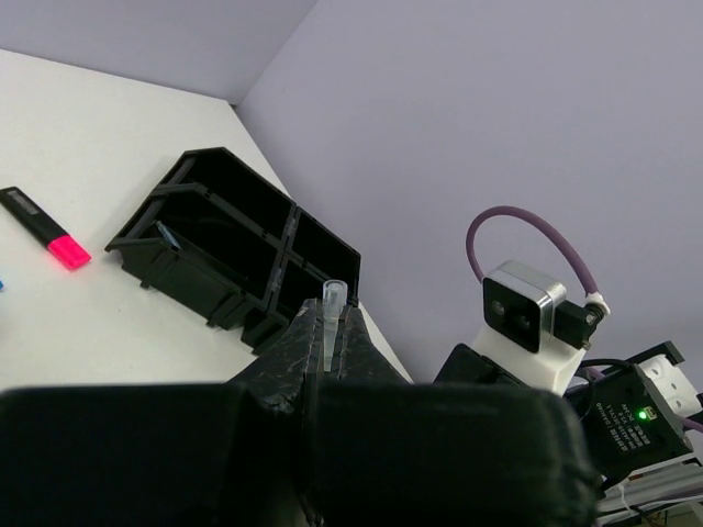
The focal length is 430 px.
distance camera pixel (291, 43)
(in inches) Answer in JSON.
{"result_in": 32.9}
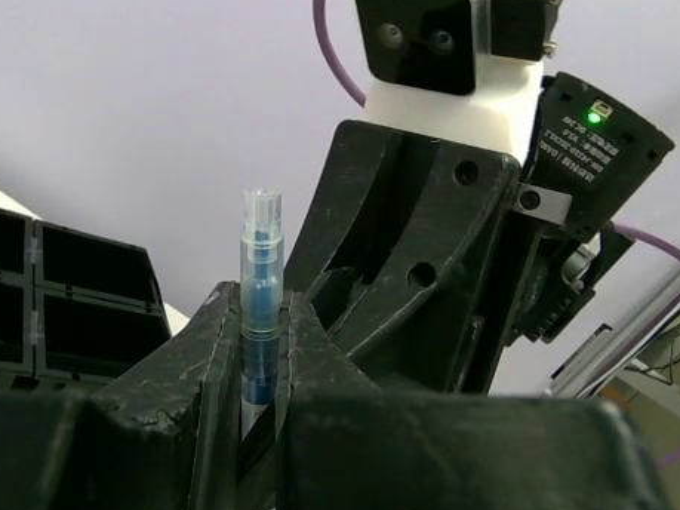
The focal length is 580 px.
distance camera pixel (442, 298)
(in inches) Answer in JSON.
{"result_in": 7.1}
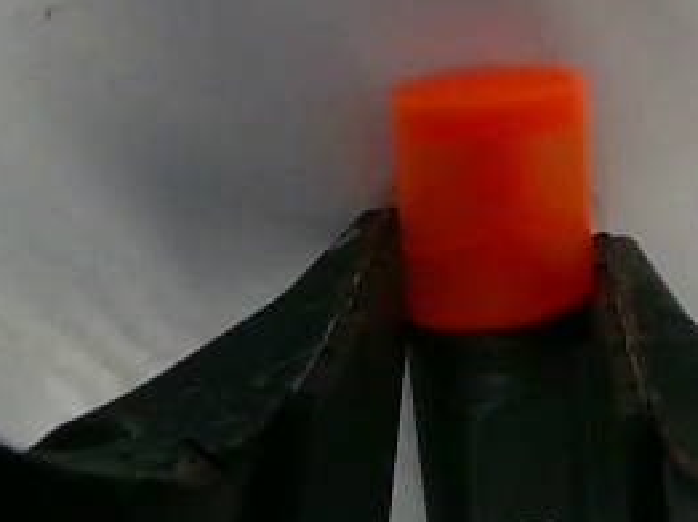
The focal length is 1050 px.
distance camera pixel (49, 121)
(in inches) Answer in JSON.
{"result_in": 5.6}
